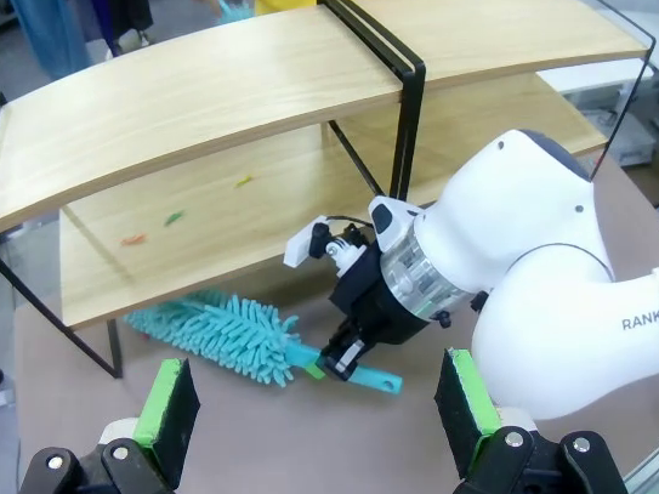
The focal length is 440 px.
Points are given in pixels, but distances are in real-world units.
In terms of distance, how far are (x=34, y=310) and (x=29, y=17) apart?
89.41 inches

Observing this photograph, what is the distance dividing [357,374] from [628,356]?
0.314 m

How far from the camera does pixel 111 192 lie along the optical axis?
0.548m

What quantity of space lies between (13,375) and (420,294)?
5.948 ft

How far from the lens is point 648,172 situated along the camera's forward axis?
1.836 metres

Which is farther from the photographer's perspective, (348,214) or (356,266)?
(348,214)

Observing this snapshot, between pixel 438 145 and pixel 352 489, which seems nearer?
pixel 352 489

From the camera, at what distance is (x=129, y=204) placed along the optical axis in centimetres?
53.2

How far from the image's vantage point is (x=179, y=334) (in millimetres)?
532

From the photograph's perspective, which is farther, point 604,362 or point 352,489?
point 352,489

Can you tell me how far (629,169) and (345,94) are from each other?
2141 millimetres

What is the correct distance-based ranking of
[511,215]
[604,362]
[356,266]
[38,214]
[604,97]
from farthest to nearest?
1. [604,97]
2. [356,266]
3. [38,214]
4. [511,215]
5. [604,362]

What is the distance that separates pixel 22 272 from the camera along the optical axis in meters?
1.718

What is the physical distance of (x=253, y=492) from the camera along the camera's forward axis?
1.574 feet

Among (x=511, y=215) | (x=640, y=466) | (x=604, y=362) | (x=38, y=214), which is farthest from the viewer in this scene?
(x=640, y=466)

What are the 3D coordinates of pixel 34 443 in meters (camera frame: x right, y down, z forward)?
(-0.425, 0.288, 0.493)

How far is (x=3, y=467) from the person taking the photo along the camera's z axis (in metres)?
1.208

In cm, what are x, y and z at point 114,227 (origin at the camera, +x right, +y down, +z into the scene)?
(-27.0, -2.5, 51.0)

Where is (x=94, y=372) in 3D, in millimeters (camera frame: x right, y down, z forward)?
(-342, 184, 563)

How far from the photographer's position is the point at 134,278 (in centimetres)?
46.6

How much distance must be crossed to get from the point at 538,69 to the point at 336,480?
0.525m

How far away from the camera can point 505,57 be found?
15.78 inches

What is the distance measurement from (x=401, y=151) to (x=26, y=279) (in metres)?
1.959
